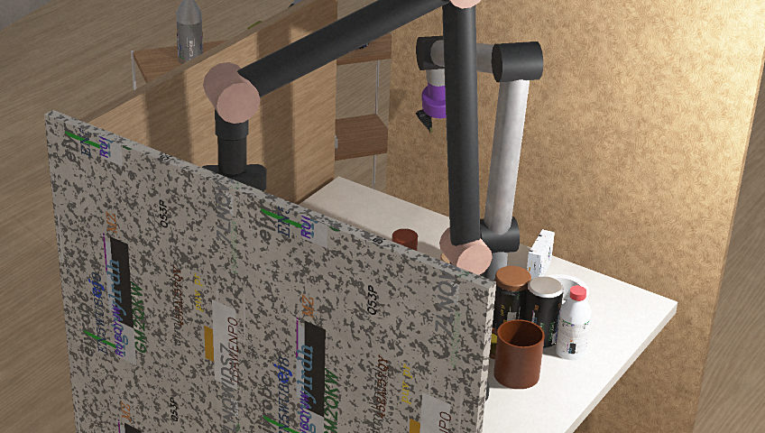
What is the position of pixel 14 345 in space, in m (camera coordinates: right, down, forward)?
(-1.039, 0.366, 4.067)

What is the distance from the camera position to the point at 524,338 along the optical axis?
259.2cm

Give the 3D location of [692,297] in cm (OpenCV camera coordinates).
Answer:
(65.5, 17.1, 304.1)

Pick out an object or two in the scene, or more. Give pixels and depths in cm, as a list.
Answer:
- bottle (574, 325): 259.0 cm
- mug (518, 354): 251.4 cm

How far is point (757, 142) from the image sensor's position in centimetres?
525.1

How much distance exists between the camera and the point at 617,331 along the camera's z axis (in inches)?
106.79

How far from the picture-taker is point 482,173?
3217mm

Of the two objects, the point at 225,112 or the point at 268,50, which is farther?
the point at 268,50

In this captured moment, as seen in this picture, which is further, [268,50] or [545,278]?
[268,50]

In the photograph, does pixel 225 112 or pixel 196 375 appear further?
pixel 196 375

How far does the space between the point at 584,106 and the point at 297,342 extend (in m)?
1.041

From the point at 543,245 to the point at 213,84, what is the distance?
34.27 inches

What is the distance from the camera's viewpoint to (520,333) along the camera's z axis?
2.587 m

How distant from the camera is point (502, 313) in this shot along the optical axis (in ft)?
8.765

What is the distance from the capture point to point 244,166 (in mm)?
2301

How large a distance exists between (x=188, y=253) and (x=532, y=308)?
686mm

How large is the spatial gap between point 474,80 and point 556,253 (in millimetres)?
902

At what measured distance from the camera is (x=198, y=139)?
8.900 feet
